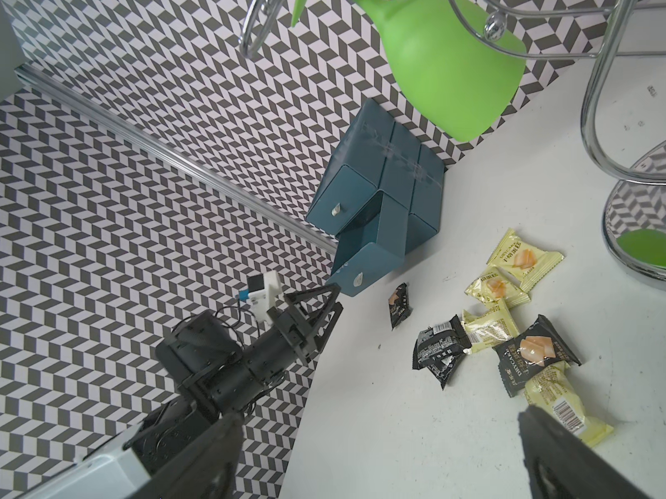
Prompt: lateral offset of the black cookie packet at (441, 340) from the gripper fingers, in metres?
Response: Probably 0.097 metres to the right.

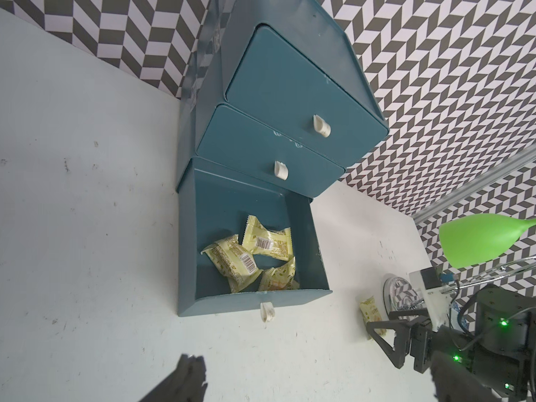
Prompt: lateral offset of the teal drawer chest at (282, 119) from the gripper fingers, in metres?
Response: Probably 0.021 metres to the left.

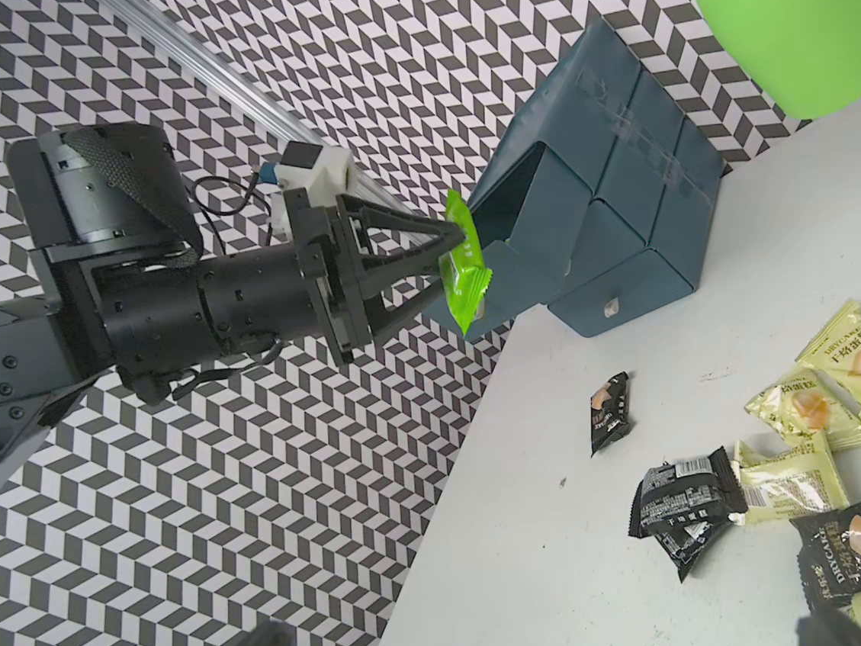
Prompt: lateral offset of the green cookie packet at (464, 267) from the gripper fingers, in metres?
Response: Probably 0.036 metres to the left.

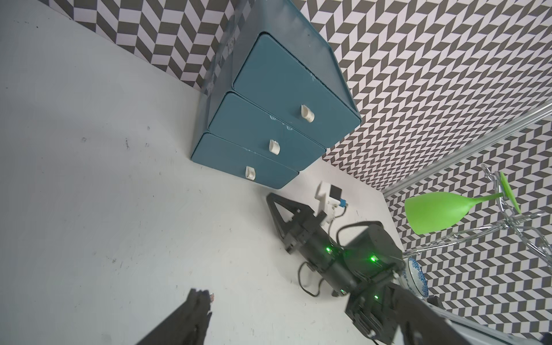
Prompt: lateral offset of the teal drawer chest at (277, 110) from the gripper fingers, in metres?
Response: Probably 0.017 metres to the left.

